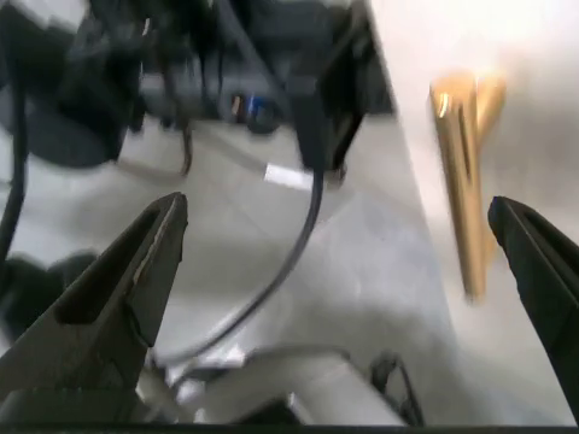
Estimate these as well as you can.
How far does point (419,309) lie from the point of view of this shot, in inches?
about 30.2in

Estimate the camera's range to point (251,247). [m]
about 0.880m

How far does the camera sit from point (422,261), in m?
about 0.812m

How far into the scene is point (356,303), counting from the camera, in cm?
about 83.3cm

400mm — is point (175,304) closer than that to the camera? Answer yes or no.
no

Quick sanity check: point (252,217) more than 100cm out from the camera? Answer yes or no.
no

